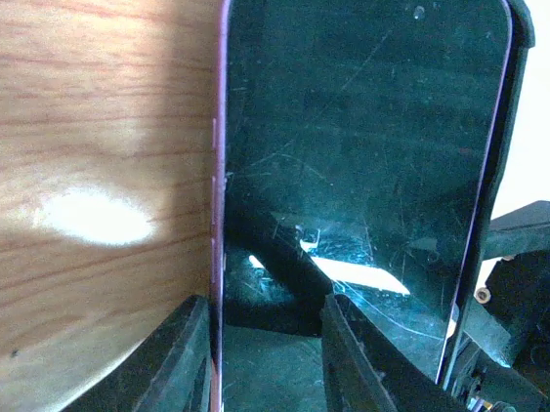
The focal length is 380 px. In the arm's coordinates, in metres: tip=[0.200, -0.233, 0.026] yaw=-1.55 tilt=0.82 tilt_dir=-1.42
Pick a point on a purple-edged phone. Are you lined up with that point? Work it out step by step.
Purple-edged phone: at (363, 65)
Going straight down, the gripper lands at: (259, 313)
Gap right in the picture: about 0.023 m
Gap up in the picture: about 0.061 m
Picture right, in the arm's axes = (cos(yaw), sin(yaw)) = (cos(-1.55), sin(-1.55)) = (0.021, -1.000)
Picture up, in the arm's axes = (-sin(yaw), cos(yaw)) = (1.000, 0.021)
Move = gap right * picture right + gap up * picture up = 0.023 * (0.021, -1.000) + 0.061 * (1.000, 0.021) = (0.061, -0.022) m
Target = tip + move = (0.200, -0.233) + (0.061, -0.022) = (0.261, -0.255) m
Length of the move = sqrt(0.061^2 + (-0.022)^2) = 0.065 m
Lined up (within 0.02 m)? 0.065 >= 0.02, so no
